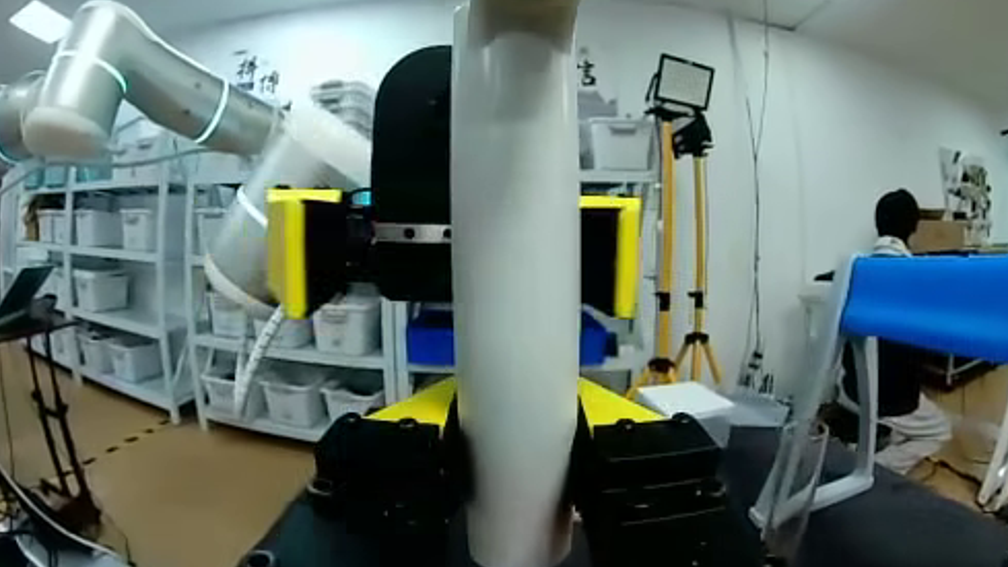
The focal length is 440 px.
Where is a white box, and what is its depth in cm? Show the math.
Position in the image: (623, 143)
Edges: (621, 118), (621, 170)
Size in pixels = 170 - 118 = 52 px
Actual size ≈ 23.2 cm
Depth = focal length × actual size / size in pixels = 440 × 23.2 / 52 = 196.3 cm
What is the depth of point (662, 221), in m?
1.747
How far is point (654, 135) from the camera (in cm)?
187.7
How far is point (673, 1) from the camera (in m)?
2.463
